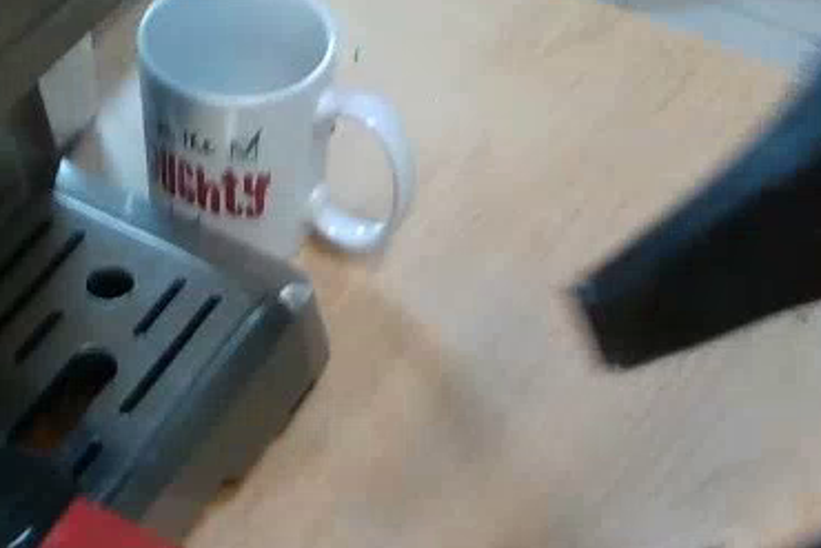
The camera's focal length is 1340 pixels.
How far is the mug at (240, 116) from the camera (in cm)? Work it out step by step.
Real span ≈ 9.9 cm
Edges: (145, 124), (389, 106)
Span in the image = √((389 - 145)² + (124 - 106)²) = 245 px
Depth = focal length × real span / span in the image = 1340 × 9.9 / 245 = 54.1 cm
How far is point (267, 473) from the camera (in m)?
0.531
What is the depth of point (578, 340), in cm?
57.2
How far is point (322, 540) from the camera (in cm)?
51.2
